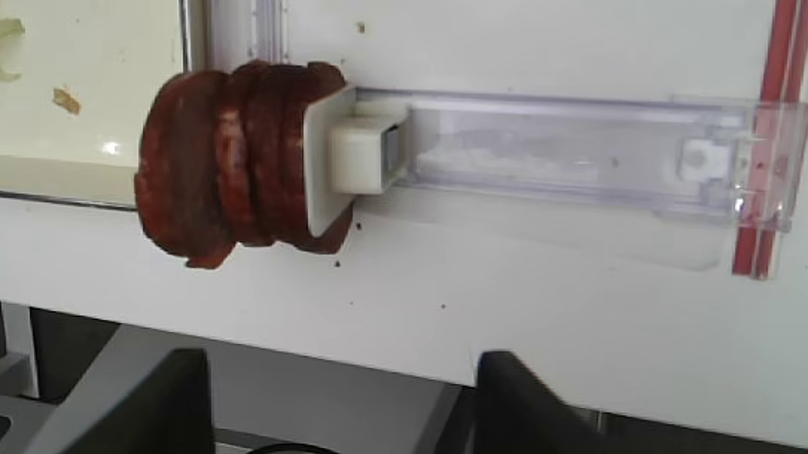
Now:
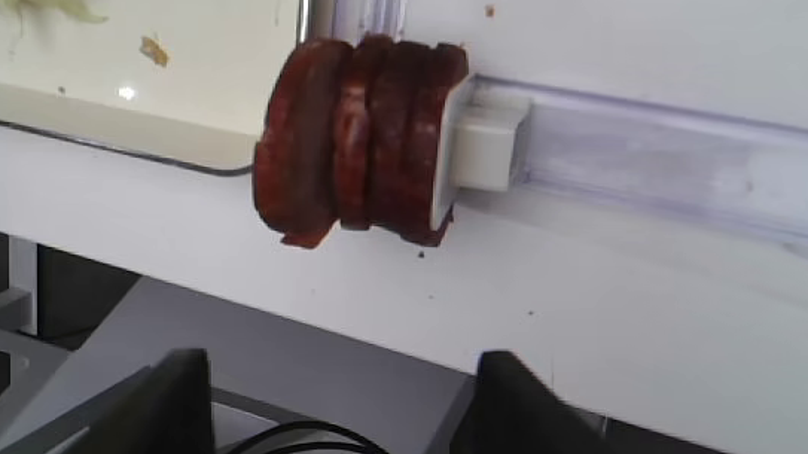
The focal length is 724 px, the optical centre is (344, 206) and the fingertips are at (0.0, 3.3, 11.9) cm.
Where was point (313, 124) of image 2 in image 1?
[191, 150]
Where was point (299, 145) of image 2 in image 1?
[177, 172]
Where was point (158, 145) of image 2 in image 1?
[78, 190]
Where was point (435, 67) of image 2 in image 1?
[300, 85]
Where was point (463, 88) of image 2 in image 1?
[335, 101]
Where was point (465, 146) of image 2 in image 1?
[337, 155]
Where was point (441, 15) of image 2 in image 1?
[319, 36]
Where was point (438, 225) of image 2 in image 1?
[321, 232]
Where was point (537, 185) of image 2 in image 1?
[429, 184]
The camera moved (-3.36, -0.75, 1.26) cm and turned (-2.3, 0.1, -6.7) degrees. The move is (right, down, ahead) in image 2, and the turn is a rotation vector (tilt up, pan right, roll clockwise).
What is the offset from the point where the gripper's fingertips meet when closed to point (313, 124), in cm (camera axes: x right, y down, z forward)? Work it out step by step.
In image 1: (191, 150)
Lens distortion: small
Corrected for the turn = (191, 150) rotated by (2.3, -0.1, 6.7) degrees = (198, 103)
Shift in x = 198 - 313 = -115 px
Pixels from centre = 198 - 344 = -146 px
Depth = (focal length × move right - pixels from centre × move ahead) / shift = (724 × (-3.36) - (-146) × 1.26) / (-115) = (-2432.64 - (-183.96)) / (-115) = -2248.68 / (-115) = 19.6 cm
Right of the camera = (x - centre x) × depth / focal length = (313 - 344) × 19.6 / 724 = -0.8 cm
Down from the camera = (y - centre y) × depth / focal length = (124 - 206) × 19.6 / 724 = -2.2 cm
Offset = (right, down, depth) - fingertips = (-0.8, -2.2, 19.6) - (0.0, 3.3, 11.9) = (-0.8, -5.5, 7.7) cm
Between the fingers? no
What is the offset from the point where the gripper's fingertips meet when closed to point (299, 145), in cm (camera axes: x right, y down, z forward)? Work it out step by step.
In image 1: (177, 172)
Lens distortion: small
Corrected for the turn = (177, 172) rotated by (2.3, -0.1, 6.7) degrees = (182, 123)
Shift in x = 182 - 299 = -117 px
Pixels from centre = 182 - 344 = -162 px
Depth = (focal length × move right - pixels from centre × move ahead) / shift = (724 × (-3.36) - (-162) × 1.26) / (-117) = (-2432.64 - (-204.12)) / (-117) = -2228.52 / (-117) = 19.0 cm
Right of the camera = (x - centre x) × depth / focal length = (299 - 344) × 19.0 / 724 = -1.2 cm
Down from the camera = (y - centre y) × depth / focal length = (145 - 206) × 19.0 / 724 = -1.6 cm
Offset = (right, down, depth) - fingertips = (-1.2, -1.6, 19.0) - (0.0, 3.3, 11.9) = (-1.2, -4.9, 7.1) cm
Between the fingers? no
